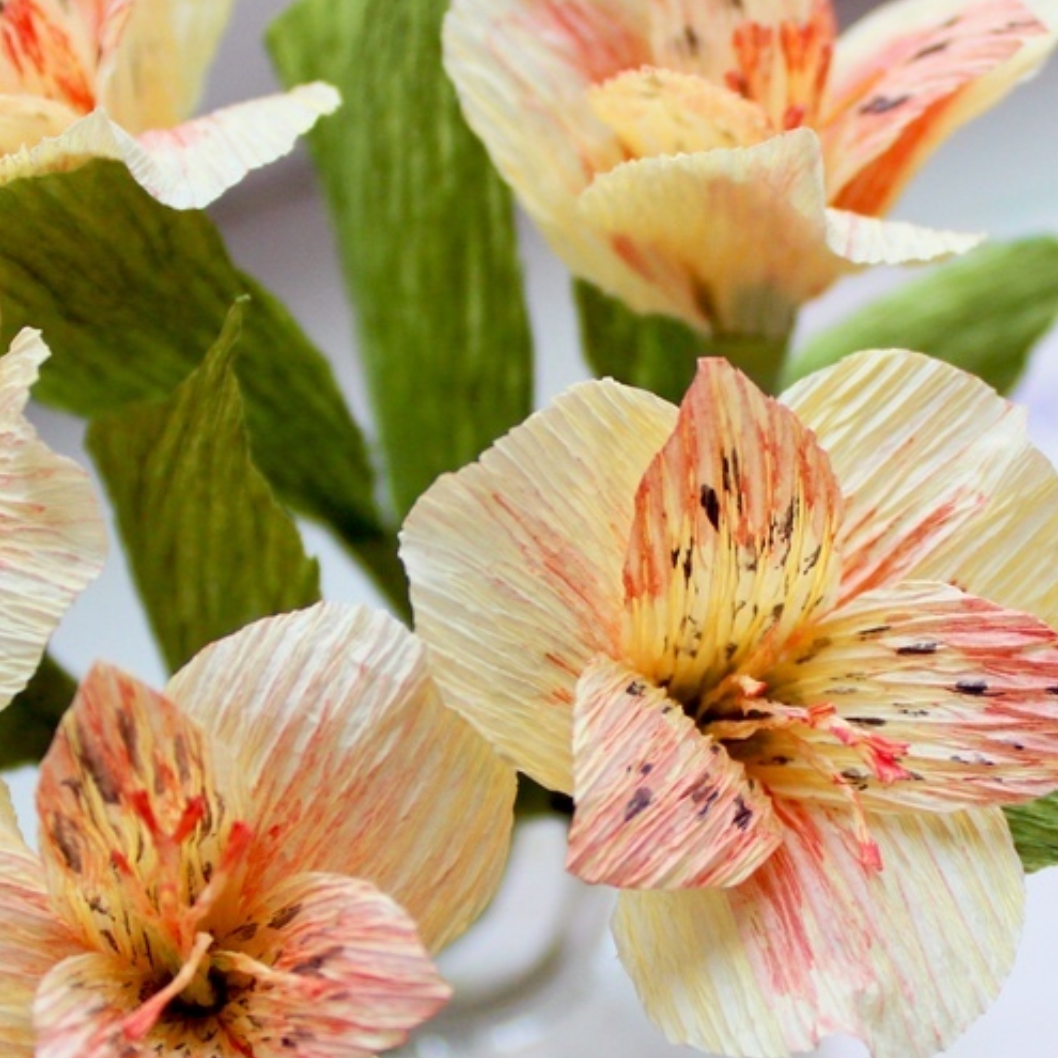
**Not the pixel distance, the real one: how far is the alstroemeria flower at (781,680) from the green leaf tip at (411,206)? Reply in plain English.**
Roughly 77 millimetres.

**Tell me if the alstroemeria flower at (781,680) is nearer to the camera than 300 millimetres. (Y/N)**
Y

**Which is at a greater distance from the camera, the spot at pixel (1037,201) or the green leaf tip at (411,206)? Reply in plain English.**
The spot at pixel (1037,201) is further.

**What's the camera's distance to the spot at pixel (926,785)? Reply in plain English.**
Roughly 230 millimetres.

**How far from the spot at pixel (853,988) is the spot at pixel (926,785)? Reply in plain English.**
approx 17 millimetres

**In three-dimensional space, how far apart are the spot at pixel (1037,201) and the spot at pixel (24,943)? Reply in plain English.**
About 271 millimetres, straight-line.

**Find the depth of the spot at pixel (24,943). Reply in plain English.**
I'd estimate 227 millimetres.

